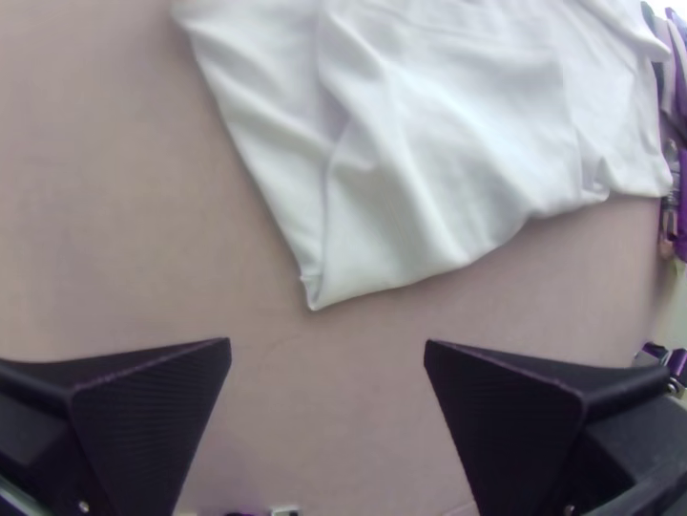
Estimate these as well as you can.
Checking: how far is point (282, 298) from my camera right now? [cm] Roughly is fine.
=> 18 centimetres
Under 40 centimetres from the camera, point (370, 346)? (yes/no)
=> Yes
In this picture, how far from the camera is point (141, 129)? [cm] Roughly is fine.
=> 13 centimetres
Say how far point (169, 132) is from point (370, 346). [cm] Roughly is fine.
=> 17 centimetres
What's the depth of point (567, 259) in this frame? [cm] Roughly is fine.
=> 25 centimetres
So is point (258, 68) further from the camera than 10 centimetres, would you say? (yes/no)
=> Yes
